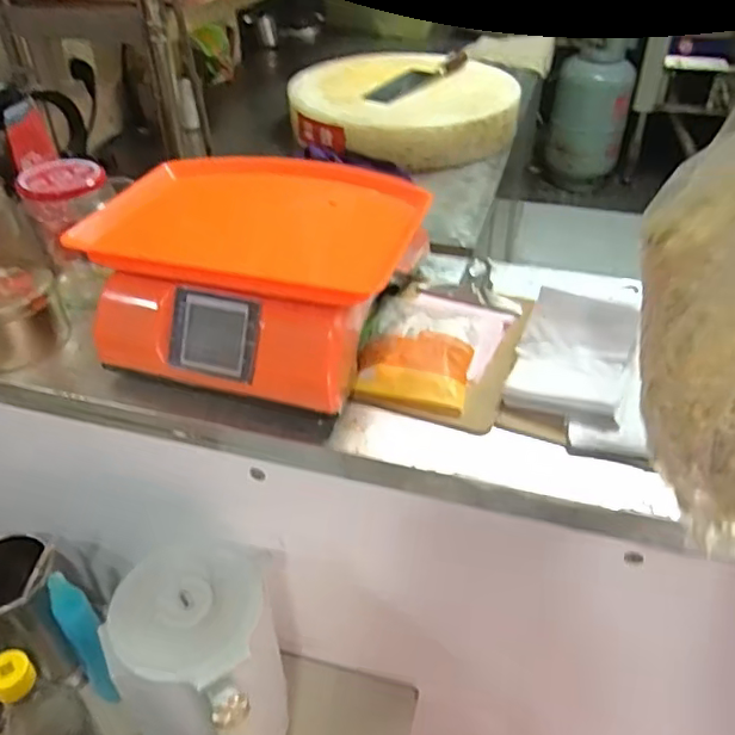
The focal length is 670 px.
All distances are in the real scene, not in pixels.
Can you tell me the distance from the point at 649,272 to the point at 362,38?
197.8cm

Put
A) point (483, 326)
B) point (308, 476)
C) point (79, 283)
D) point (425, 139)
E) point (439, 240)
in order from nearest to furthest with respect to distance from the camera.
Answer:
point (308, 476) < point (483, 326) < point (79, 283) < point (439, 240) < point (425, 139)

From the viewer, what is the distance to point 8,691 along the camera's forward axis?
513 millimetres

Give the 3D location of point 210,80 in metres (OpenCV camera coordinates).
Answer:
(-0.379, -0.692, 1.625)

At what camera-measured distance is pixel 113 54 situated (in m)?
1.336

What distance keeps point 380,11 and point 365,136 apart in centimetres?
99.6

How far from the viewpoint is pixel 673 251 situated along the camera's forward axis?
0.377 meters

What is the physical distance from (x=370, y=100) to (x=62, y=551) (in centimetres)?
93.7

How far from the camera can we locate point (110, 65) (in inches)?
52.62

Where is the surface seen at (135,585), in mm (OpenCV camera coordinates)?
(-196, 184, 570)

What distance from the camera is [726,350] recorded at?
1.039 feet

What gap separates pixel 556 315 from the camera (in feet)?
2.025

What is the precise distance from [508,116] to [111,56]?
0.789 m

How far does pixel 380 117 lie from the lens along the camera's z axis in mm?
1223

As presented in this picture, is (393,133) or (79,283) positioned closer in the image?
(79,283)

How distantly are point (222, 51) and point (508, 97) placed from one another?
0.730m

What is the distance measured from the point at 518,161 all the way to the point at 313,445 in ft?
5.306

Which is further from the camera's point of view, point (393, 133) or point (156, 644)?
point (393, 133)

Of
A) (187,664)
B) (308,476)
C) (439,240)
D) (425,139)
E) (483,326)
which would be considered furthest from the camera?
(425,139)

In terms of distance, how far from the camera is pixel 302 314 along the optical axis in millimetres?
536

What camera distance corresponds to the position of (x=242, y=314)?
554 mm

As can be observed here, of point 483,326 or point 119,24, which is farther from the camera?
point 119,24

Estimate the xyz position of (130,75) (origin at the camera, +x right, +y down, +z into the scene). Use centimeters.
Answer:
(-48.4, -59.7, 137.7)
